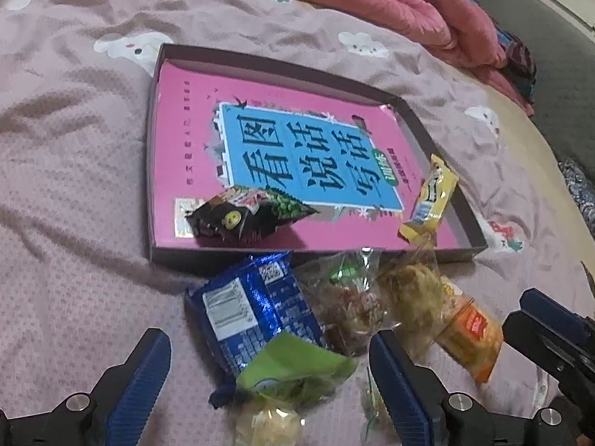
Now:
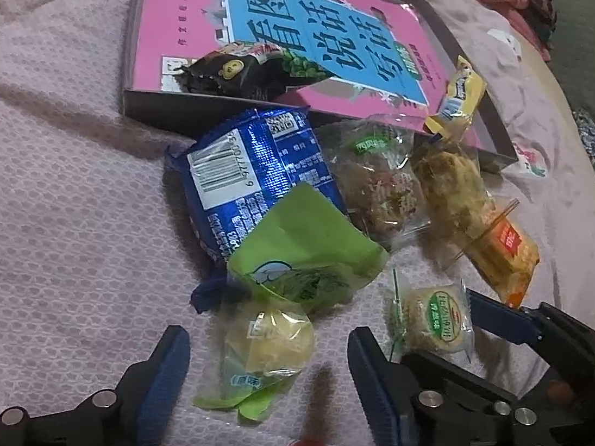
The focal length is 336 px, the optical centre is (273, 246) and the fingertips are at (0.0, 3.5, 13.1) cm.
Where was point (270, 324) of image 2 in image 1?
[268, 417]
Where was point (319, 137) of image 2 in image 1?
[301, 275]
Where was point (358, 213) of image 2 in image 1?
[335, 327]
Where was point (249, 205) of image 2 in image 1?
[250, 335]
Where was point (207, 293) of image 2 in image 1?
[221, 395]
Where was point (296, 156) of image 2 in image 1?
[283, 297]
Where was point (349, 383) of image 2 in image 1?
out of view
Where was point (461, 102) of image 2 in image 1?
[431, 205]
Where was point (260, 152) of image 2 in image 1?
[256, 296]
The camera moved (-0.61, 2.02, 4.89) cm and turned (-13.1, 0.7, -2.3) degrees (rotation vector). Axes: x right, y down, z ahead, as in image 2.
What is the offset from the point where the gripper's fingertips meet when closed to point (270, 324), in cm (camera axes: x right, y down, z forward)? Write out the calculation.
Match in image 1: (268, 417)
Lens distortion: too large to triangulate
Depth by eye: about 11.4 cm
Right of the camera = (x - centre x) * depth / focal length = (270 - 273) * 11.4 / 336 = -0.1 cm
Down from the camera = (y - centre y) * depth / focal length = (324 - 246) * 11.4 / 336 = 2.6 cm
Offset = (right, down, depth) - fingertips = (-0.1, 2.6, 11.4) - (0.0, 3.5, 13.1) = (-0.1, -0.9, -1.7) cm
Is that point where the fingertips would close? maybe
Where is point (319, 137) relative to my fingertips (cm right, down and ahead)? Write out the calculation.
Match in image 1: (301, 275)
Lens distortion: too large to triangulate
Depth by eye: about 14.4 cm
Right of the camera: about 2.1 cm
Down from the camera: about -4.9 cm
Offset = (right, down, depth) - fingertips = (2.1, -4.9, 14.4) - (0.0, 3.5, 13.1) = (2.1, -8.4, 1.3) cm
Is that point where the fingertips would close? no
